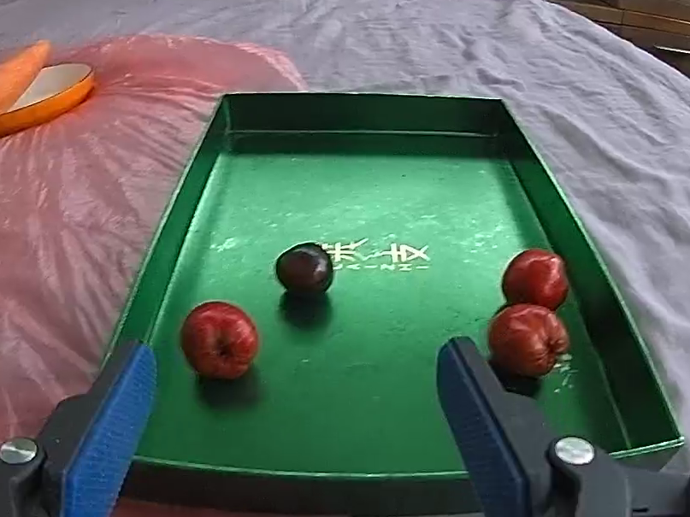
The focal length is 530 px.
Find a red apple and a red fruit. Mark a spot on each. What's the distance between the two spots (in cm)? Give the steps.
Red apple: at (527, 338), depth ~ 19.8 cm
Red fruit: at (218, 338), depth ~ 20.7 cm
Difference in the image plane ~ 12.6 cm
Depth difference = 20.7 - 19.8 = 0.9 cm
Distance = sqrt(difference in the image plane**2 + depth difference**2) = sqrt(12.6**2 + 0.9**2) = 12.6 cm
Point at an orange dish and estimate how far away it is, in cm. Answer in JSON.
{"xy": [43, 107], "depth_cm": 46.1}
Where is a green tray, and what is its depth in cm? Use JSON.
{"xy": [422, 192], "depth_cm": 33.3}
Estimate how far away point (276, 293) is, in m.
0.262
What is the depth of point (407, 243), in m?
0.291
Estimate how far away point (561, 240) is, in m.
0.267
